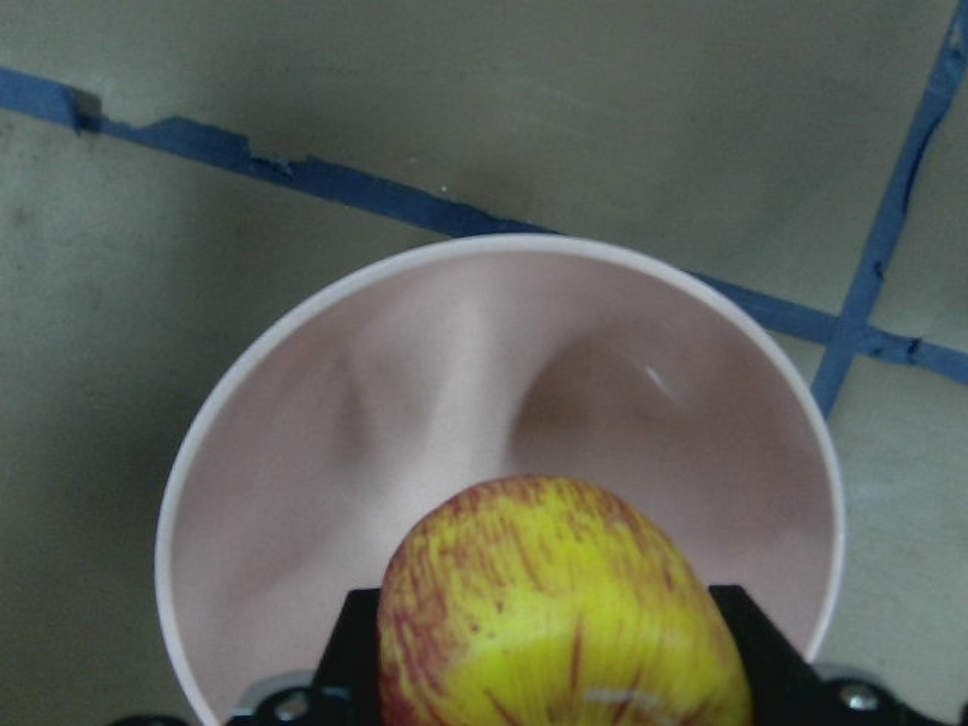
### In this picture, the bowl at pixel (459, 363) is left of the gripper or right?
left

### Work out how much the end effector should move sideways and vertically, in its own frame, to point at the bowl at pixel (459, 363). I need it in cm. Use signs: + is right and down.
-2.1, -5.4

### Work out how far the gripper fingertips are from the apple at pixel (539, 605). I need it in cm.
3.1

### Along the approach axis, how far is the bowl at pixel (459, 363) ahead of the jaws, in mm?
41

